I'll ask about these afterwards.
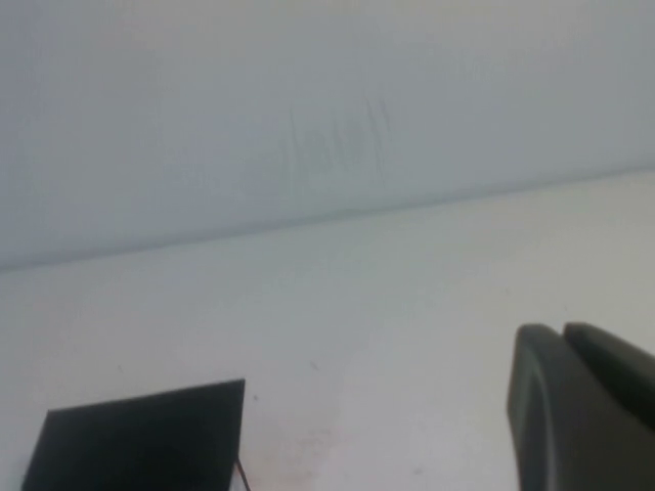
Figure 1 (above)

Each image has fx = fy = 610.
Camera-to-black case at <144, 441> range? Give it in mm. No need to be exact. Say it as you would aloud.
Four hundred sixty-three millimetres.
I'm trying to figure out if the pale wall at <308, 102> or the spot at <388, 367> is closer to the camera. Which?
The spot at <388, 367>.
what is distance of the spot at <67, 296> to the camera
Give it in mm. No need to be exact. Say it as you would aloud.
Seven hundred ninety-six millimetres.
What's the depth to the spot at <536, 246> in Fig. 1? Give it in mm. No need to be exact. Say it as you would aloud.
Six hundred sixty-seven millimetres.
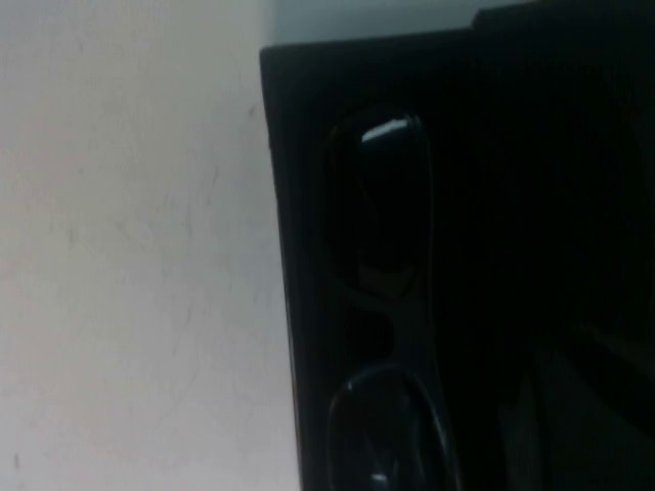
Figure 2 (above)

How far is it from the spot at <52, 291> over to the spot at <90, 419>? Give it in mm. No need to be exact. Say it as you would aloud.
Forty-six millimetres.
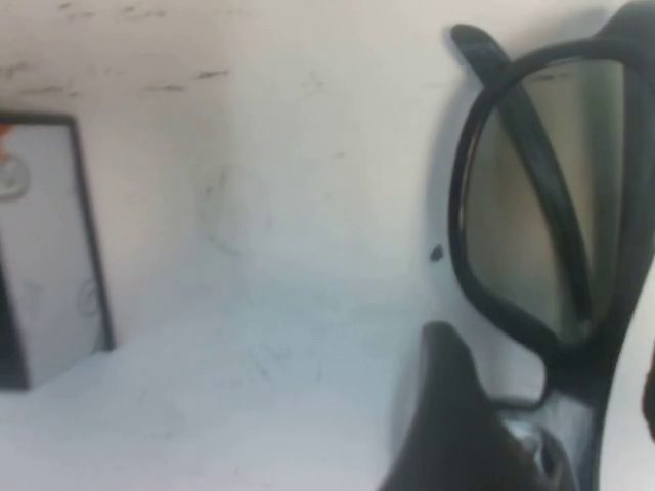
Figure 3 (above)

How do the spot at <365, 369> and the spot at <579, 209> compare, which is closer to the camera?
The spot at <579, 209>.
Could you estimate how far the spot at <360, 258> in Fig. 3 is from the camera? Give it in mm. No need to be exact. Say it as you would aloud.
One hundred fifty-seven millimetres.
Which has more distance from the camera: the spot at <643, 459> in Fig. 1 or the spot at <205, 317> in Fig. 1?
The spot at <205, 317> in Fig. 1.
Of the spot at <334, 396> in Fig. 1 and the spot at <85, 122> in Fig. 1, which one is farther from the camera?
The spot at <85, 122> in Fig. 1.
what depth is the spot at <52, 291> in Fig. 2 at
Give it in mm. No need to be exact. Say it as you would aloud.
Two hundred thirteen millimetres.
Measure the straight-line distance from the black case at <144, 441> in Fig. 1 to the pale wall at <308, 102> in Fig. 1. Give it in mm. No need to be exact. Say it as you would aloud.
Four hundred twenty-six millimetres.
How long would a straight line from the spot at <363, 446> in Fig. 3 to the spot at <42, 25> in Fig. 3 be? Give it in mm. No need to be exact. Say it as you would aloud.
One hundred forty millimetres.
